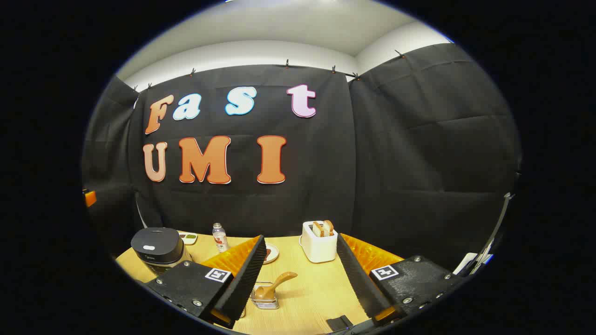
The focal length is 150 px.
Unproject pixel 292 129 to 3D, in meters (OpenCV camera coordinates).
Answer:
(-0.041, -0.282, 0.863)

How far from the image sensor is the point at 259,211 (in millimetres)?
840

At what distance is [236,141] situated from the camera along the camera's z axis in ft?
2.606

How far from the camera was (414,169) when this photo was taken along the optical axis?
58.6 centimetres

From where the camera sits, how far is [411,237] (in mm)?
526

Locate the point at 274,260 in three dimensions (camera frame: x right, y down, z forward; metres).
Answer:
(-0.115, 0.460, 0.553)

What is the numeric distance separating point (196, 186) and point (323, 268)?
0.853 metres

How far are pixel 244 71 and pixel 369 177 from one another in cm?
117.8

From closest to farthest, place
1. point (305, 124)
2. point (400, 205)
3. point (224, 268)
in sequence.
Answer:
point (224, 268)
point (400, 205)
point (305, 124)

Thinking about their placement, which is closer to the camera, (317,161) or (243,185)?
(243,185)

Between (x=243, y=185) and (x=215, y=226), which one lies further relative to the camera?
(x=243, y=185)

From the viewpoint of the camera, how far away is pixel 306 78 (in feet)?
2.851

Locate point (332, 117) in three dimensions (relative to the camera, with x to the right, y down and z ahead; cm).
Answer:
(22.1, -40.8, 91.9)

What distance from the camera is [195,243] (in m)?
0.598

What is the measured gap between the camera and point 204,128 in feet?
2.439

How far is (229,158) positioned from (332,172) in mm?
633

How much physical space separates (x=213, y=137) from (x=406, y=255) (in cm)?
134.1

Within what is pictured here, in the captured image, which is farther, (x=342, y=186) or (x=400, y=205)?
(x=342, y=186)

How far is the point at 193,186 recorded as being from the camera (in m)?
0.746

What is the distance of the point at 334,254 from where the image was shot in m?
0.530

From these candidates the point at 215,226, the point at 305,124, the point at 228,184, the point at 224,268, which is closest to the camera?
the point at 224,268

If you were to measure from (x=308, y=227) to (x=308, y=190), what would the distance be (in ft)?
1.044

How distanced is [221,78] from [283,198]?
3.374ft
